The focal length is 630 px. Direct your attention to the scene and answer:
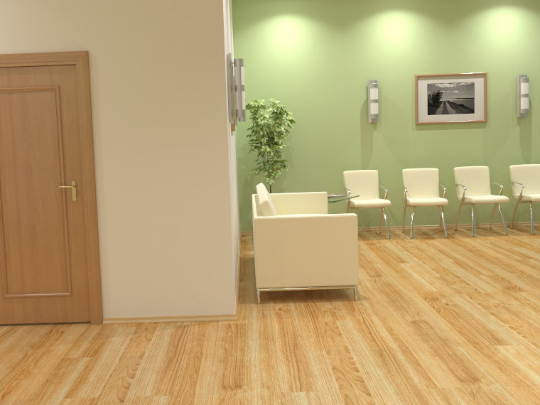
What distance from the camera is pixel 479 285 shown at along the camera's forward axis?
587 cm

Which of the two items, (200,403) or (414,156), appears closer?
(200,403)

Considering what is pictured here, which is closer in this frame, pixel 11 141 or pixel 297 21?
pixel 11 141

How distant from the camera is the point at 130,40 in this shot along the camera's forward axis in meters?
4.69

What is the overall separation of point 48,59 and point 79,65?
0.24 meters

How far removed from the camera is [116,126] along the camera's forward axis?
4761mm

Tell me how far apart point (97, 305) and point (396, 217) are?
17.3 ft

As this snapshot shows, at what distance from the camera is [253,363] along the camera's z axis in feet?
13.2

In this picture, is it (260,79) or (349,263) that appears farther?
(260,79)

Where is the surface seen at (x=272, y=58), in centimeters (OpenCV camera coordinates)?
(3, -201, 877)

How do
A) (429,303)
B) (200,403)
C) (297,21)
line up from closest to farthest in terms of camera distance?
(200,403)
(429,303)
(297,21)

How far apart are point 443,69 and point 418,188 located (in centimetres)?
171

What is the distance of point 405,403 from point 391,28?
6.48 meters

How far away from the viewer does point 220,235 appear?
4.88m

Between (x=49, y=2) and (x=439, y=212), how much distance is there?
246 inches

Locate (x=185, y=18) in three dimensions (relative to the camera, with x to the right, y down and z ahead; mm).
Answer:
(-634, -1385, 4693)

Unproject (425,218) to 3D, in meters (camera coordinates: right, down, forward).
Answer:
(2.21, 0.23, 9.11)

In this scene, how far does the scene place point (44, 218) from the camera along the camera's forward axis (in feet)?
15.8

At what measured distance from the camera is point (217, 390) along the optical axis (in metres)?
3.62

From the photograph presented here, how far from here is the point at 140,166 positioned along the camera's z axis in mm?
4803

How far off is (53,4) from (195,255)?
219 centimetres

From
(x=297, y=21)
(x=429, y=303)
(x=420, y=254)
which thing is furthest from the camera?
(x=297, y=21)

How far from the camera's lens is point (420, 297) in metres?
5.51
